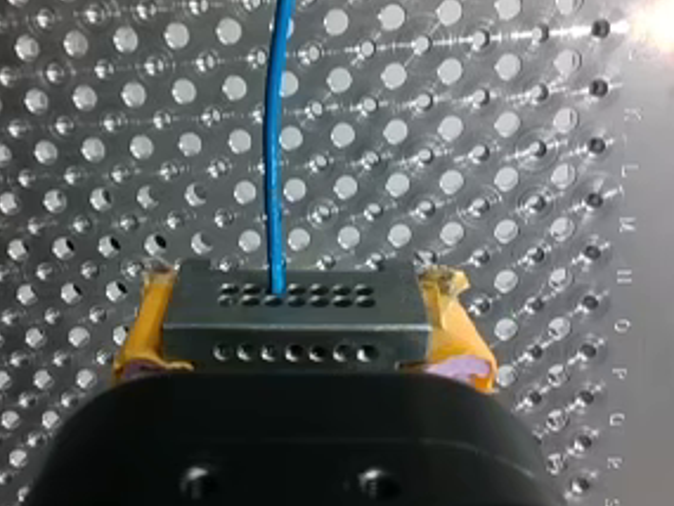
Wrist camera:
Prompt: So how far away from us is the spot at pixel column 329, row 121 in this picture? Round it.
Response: 11 inches.

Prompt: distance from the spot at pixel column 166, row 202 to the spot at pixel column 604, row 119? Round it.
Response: 7 inches.

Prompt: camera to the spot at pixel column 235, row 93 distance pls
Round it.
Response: 11 inches.

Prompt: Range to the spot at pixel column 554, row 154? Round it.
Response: 11 inches.

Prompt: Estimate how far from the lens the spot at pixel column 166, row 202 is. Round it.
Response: 11 inches.

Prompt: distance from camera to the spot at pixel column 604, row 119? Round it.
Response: 11 inches.

